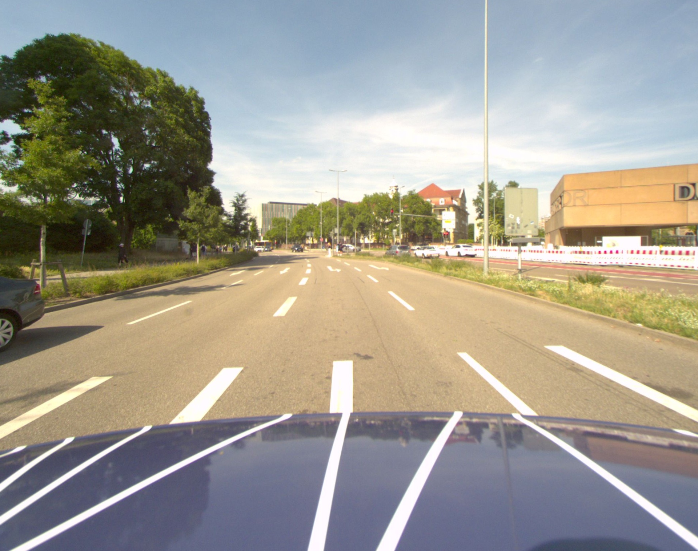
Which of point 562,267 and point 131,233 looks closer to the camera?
point 562,267

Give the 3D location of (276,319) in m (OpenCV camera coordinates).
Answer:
(-1.68, 0.98, 7.73)

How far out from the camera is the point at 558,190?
33620 mm

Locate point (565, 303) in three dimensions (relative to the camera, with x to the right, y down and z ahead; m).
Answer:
(5.05, 0.64, 7.84)

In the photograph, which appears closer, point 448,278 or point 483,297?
point 483,297

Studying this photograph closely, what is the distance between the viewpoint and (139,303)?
34.3 feet

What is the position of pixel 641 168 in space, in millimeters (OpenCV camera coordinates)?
(23949, -8780, 26673)

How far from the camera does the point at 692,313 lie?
6827 millimetres

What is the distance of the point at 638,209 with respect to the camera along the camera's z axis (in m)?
27.1

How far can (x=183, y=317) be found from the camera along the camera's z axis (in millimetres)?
8219

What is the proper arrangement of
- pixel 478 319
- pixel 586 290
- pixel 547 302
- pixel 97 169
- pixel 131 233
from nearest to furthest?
pixel 478 319
pixel 547 302
pixel 586 290
pixel 97 169
pixel 131 233

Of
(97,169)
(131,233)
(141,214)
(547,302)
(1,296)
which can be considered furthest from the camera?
(131,233)

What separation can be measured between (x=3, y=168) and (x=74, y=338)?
571 centimetres

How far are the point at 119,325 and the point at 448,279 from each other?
11272 mm

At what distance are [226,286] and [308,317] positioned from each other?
8.25 m

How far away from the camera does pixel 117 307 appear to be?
994cm

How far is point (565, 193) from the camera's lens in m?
29.2

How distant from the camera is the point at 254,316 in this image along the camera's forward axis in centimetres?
808

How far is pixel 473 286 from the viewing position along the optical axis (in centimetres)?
1137

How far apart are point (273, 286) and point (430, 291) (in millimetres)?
6588

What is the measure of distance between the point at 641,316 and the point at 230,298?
10.4 meters

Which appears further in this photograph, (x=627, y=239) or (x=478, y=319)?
(x=627, y=239)

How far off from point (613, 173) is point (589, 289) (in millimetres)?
25533
